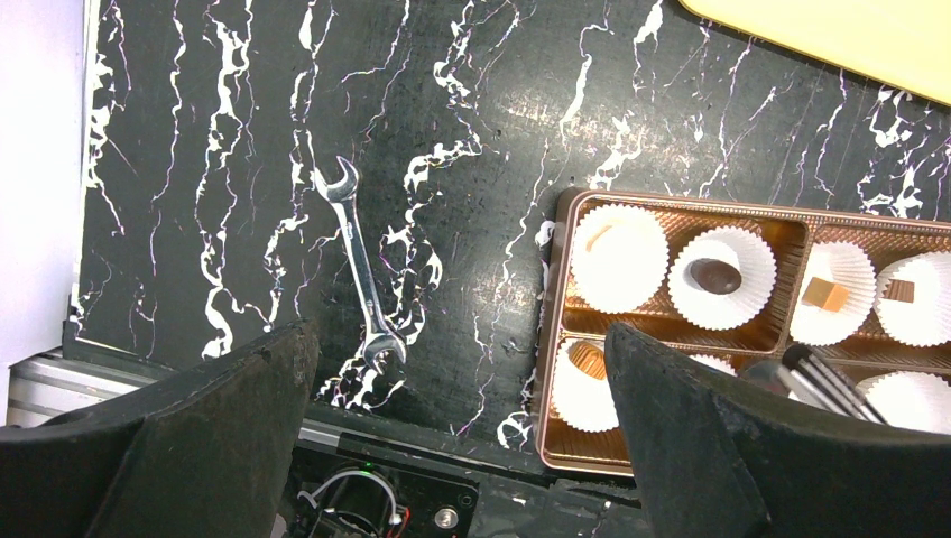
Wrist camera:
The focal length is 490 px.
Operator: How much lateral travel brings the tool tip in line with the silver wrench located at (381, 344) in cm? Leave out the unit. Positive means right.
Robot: -6.7
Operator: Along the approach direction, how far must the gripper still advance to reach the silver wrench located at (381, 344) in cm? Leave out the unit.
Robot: 12.6
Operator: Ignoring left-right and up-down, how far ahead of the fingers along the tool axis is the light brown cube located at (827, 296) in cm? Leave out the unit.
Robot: 13.0
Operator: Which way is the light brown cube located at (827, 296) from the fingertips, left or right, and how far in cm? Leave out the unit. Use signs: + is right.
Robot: 26.7
